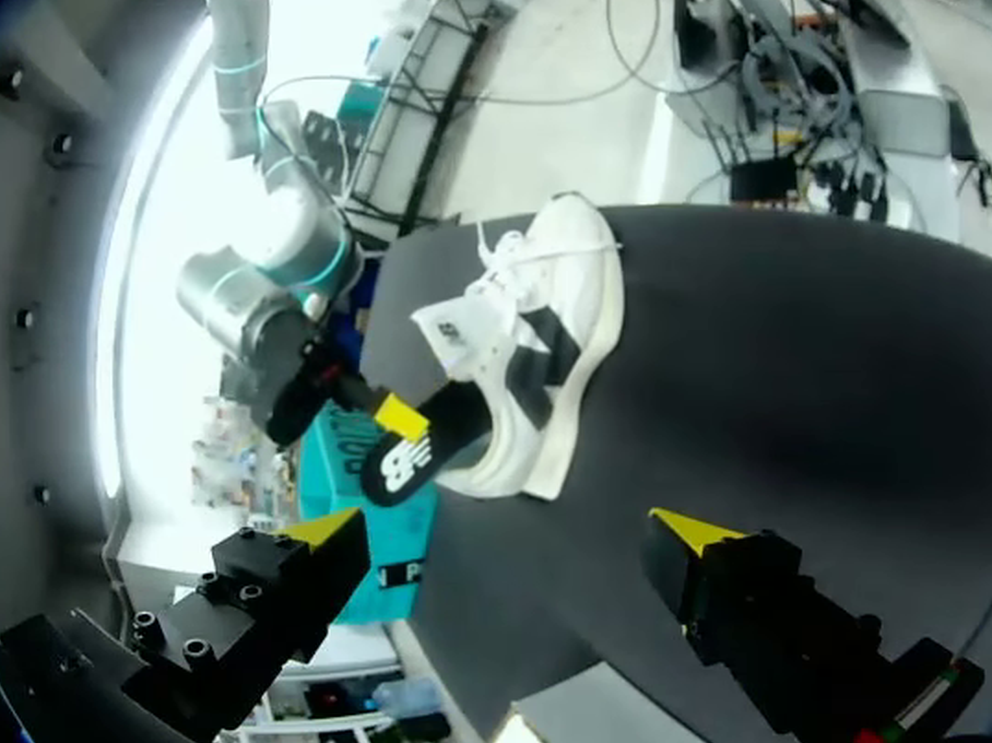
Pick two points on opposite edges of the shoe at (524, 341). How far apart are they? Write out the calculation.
Real size ~ 24.8 cm
Endpoints: (507, 233), (549, 499)
Size in the image = sqrt((549 - 507)**2 + (499 - 233)**2) = 269 px
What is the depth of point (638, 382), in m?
0.303
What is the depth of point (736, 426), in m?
0.229
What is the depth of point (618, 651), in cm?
26.0
